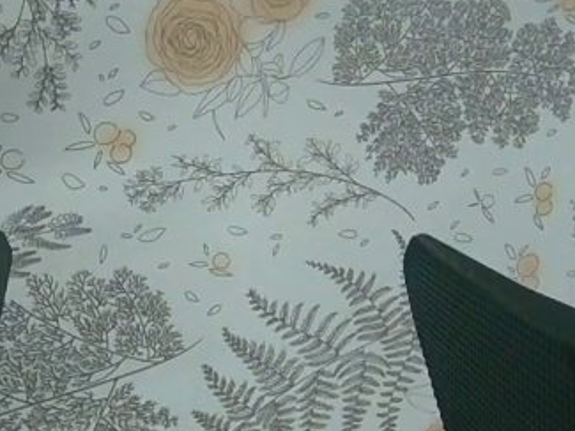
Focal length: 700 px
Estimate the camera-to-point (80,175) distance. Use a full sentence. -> Along the camera's viewing axis, point (80,175) is 26.2 cm out.
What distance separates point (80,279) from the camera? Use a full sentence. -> The camera sees point (80,279) at a depth of 27.1 cm.
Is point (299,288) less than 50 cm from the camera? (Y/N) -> Y
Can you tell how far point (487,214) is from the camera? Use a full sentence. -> The camera is separated from point (487,214) by 33.9 cm.
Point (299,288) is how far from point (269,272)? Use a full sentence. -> distance from point (269,272) to point (299,288) is roughly 1.6 cm
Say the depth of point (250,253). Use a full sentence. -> The distance between the lens and point (250,253) is 29.7 cm.
